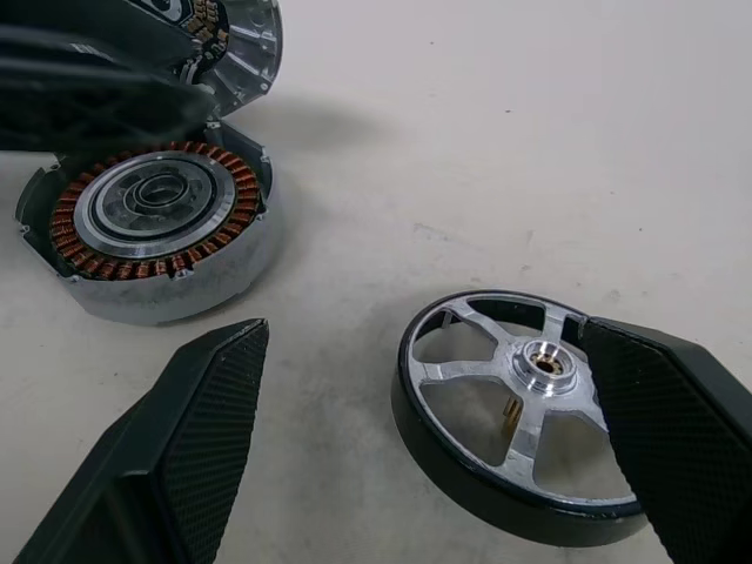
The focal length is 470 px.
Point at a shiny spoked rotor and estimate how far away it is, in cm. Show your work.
Position in the image: (544, 373)
Opposite edges: (468, 292), (541, 540)
Apparent size = sqrt((541 - 468)^2 + (540 - 292)^2) = 259 px
Actual size ≈ 7.5 cm
Depth = focal length * actual size / apparent size = 470 * 7.5 / 259 = 13.6 cm
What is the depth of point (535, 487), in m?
0.108
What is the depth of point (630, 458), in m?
0.082
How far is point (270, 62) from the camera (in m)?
0.176
